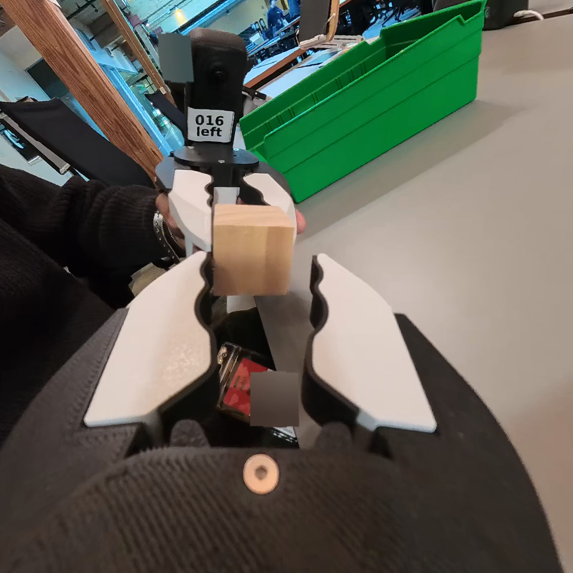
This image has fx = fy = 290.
* **depth reading for the point at (347, 7):** 343.5 cm
* **the point at (471, 199) camera distance:** 26.9 cm
* **depth reading for the point at (493, 525):** 5.3 cm
* **distance from camera to the point at (10, 129):** 112.2 cm
* **camera depth of the point at (157, 438):** 6.5 cm
* **estimated depth of the point at (321, 365):** 7.8 cm
* **estimated depth of the point at (36, 165):** 351.8 cm
* **the point at (36, 165) / the point at (493, 525) distance:** 510.2 cm
